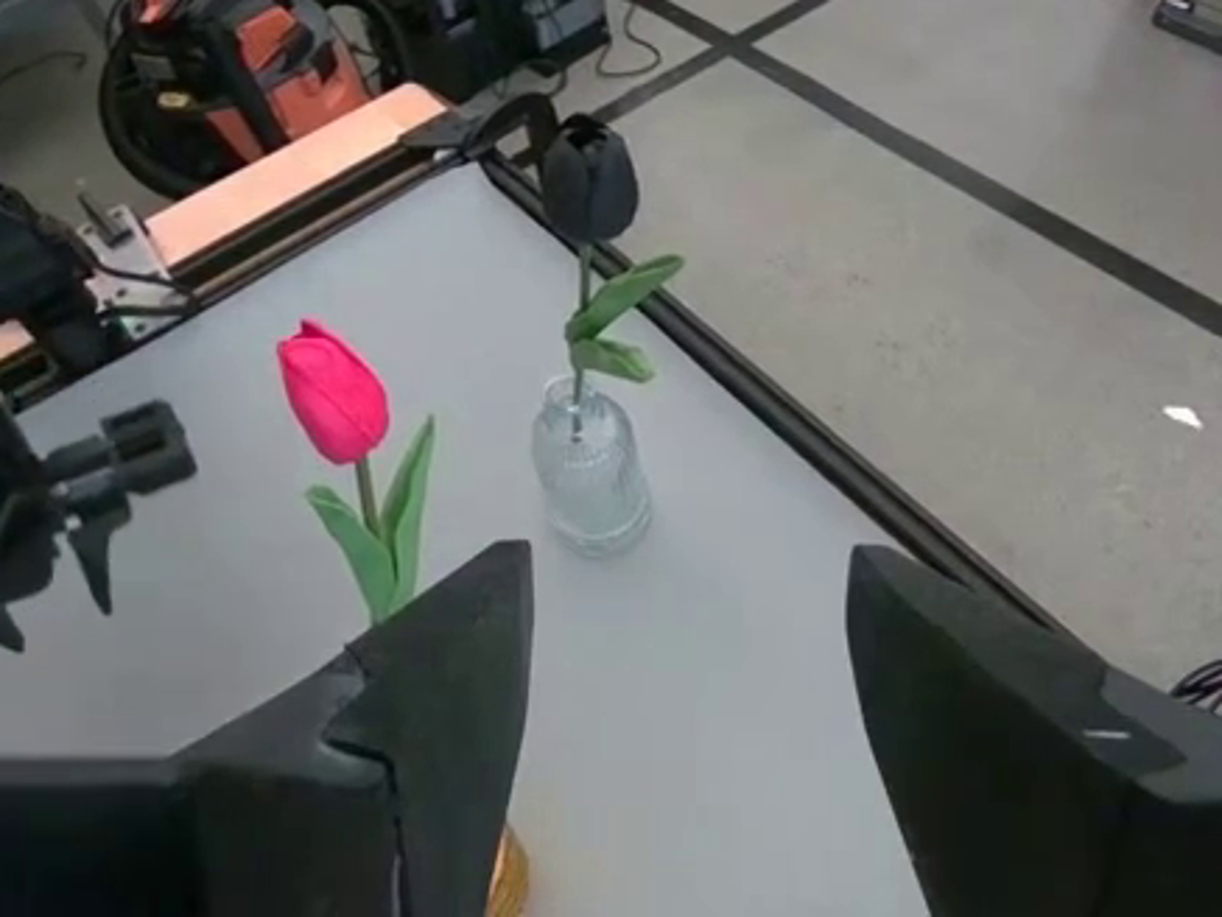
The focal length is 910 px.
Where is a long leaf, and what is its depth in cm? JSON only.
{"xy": [404, 501], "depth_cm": 31.2}
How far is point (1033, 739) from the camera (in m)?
0.068
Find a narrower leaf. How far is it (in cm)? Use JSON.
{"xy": [616, 359], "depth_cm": 39.8}
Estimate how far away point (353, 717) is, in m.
0.063
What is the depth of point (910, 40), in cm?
231.1
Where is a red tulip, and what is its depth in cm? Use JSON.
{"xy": [336, 395], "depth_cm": 27.7}
